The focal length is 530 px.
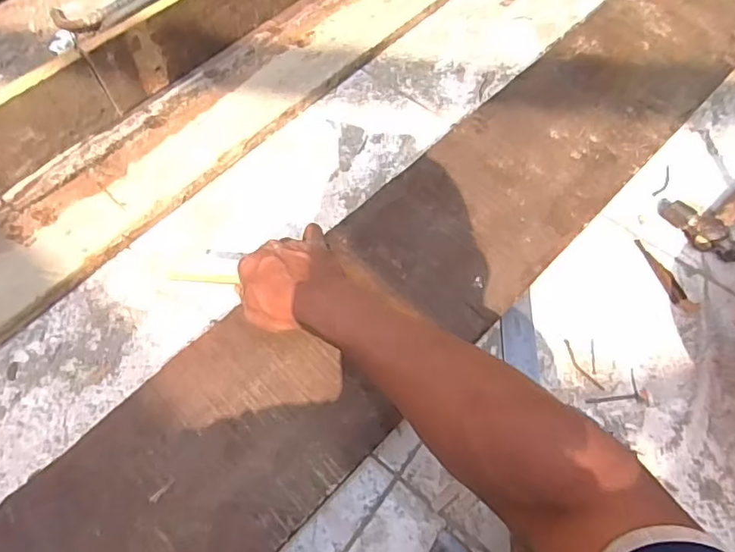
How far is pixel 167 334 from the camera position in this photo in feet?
1.90

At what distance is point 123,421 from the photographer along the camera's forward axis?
487 mm

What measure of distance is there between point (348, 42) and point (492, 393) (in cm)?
57.0

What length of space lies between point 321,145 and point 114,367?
357 millimetres

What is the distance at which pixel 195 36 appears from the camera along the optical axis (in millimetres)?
664

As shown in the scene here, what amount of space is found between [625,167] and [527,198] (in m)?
0.13

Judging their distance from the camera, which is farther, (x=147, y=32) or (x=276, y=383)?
(x=147, y=32)

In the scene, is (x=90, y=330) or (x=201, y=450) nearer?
(x=201, y=450)

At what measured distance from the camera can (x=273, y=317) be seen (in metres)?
0.45

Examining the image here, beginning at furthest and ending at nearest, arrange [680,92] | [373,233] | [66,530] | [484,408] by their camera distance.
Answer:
1. [680,92]
2. [373,233]
3. [66,530]
4. [484,408]

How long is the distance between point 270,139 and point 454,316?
33.5cm

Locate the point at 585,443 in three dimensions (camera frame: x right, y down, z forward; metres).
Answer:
(0.117, 0.088, 0.292)

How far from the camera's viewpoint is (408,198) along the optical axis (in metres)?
0.59

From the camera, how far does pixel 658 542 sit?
24.0cm

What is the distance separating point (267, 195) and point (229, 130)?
0.10 m

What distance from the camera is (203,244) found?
24.33 inches

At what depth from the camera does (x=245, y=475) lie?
0.47m

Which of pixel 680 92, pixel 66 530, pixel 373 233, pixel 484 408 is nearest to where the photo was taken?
pixel 484 408

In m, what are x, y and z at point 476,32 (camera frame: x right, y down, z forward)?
(0.165, -0.370, 0.777)

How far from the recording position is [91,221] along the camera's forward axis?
0.59 metres

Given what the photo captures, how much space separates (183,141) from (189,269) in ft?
0.53

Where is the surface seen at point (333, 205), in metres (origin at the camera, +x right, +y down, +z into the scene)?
(-0.042, -0.089, 0.649)

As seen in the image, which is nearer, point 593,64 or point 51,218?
point 51,218
